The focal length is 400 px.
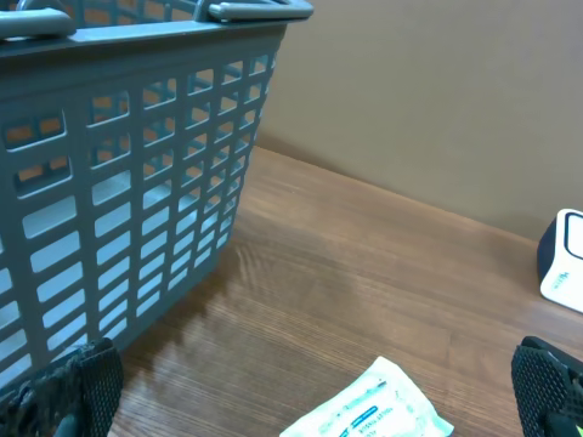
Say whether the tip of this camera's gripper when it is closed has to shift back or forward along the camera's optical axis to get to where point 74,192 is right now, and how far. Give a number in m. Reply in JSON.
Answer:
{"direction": "forward", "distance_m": 0.105}

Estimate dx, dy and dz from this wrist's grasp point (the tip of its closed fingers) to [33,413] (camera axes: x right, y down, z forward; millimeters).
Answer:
(-50, 0, -24)

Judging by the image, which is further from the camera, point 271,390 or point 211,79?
point 271,390

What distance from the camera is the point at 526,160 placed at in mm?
572

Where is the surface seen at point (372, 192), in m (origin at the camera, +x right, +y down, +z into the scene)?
(0.138, -0.044, 0.662)

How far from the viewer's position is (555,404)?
0.246 ft

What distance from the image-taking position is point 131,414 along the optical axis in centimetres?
31.2

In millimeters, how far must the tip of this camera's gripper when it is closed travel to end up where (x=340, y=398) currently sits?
262

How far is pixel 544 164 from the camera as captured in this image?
56.5 centimetres

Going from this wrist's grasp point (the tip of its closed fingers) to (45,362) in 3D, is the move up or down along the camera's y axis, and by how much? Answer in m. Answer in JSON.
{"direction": "down", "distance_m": 0.052}

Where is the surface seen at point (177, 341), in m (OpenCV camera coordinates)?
(-0.104, 0.114, 0.370)

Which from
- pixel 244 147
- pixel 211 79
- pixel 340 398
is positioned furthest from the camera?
pixel 244 147

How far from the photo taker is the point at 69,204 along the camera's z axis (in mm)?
214

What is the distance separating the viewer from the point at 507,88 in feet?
1.753

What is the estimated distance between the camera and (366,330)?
16.35 inches

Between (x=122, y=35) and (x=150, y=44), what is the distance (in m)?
0.024

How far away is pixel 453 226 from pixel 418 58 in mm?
263

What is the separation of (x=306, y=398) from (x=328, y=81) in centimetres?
47.5

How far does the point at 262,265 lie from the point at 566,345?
0.373 metres

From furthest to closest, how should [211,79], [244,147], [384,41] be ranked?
[384,41] > [244,147] > [211,79]

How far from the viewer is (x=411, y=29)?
1.790 feet

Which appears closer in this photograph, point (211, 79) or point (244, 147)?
point (211, 79)

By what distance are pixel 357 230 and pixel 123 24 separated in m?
0.380

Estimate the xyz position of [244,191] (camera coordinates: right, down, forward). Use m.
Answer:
(-0.069, -0.041, 0.599)

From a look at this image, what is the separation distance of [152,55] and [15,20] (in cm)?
7.3

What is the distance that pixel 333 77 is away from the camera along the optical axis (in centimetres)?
62.2
